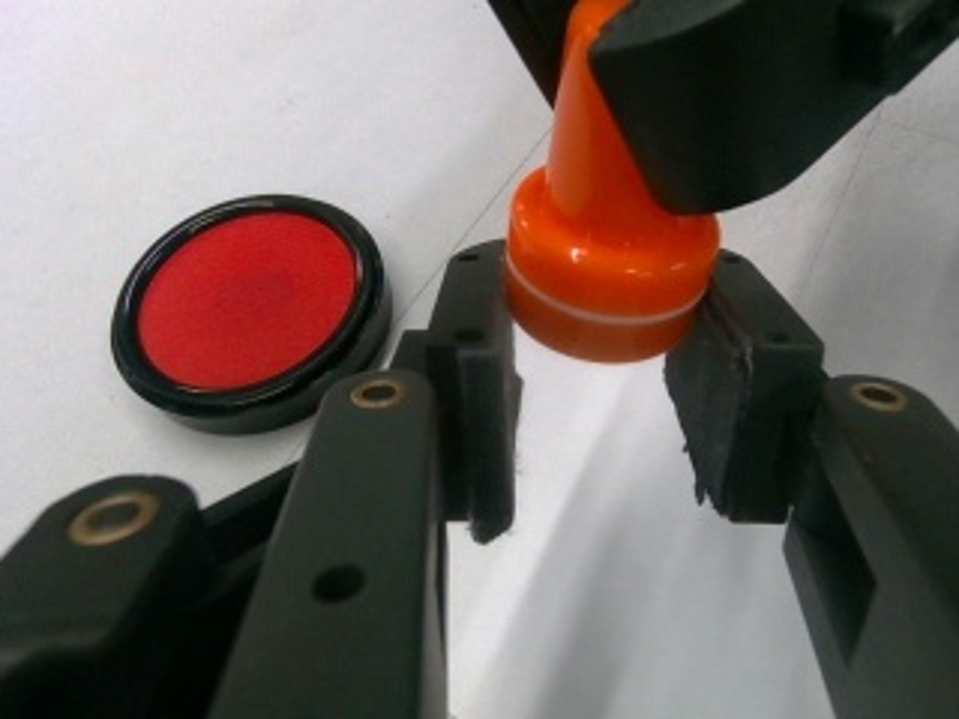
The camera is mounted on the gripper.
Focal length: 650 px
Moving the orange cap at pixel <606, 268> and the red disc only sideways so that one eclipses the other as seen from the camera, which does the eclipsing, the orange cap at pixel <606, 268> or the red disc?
the orange cap
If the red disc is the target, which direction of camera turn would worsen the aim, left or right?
right
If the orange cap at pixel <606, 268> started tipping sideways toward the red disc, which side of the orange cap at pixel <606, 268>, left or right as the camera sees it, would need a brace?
left
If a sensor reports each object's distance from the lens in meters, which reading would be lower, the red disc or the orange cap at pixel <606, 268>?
the orange cap
